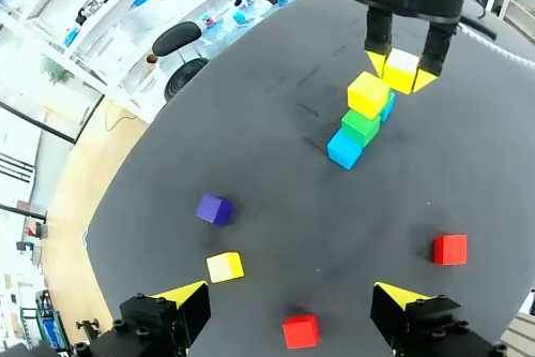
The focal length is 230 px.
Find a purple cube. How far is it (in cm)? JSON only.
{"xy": [213, 209], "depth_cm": 26.3}
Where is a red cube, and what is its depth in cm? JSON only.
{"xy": [302, 335], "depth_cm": 20.4}
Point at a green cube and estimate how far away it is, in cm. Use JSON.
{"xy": [361, 129], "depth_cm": 20.7}
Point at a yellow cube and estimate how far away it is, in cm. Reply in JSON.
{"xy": [368, 93], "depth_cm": 17.9}
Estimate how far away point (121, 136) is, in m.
1.63
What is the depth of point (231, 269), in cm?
24.4
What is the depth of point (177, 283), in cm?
29.0
